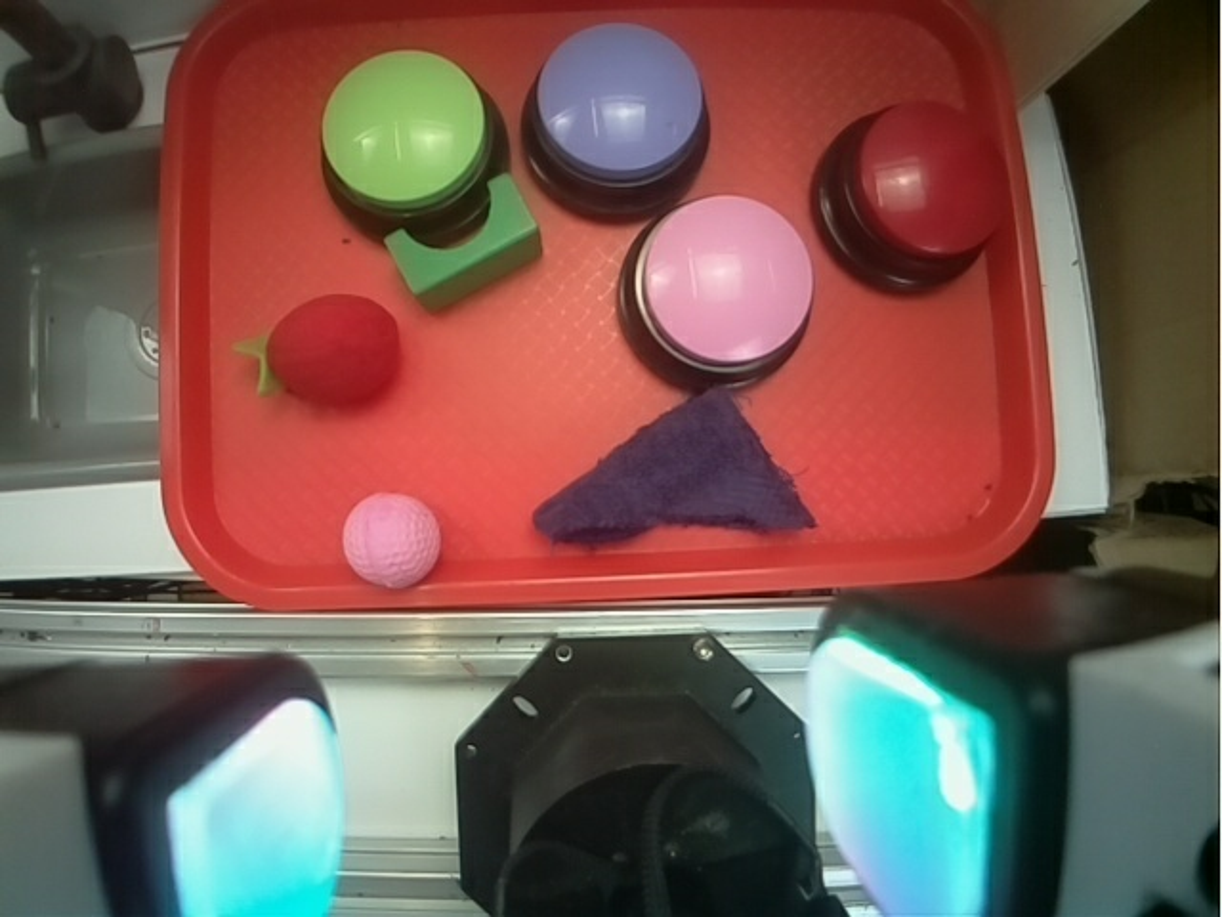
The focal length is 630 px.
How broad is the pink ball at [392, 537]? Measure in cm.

4.1 cm

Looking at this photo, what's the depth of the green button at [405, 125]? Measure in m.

0.260 m

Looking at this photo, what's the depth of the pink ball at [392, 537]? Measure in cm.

25.8 cm

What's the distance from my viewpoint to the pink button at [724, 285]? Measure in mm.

264 mm

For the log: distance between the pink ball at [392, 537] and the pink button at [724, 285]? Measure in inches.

6.8 in

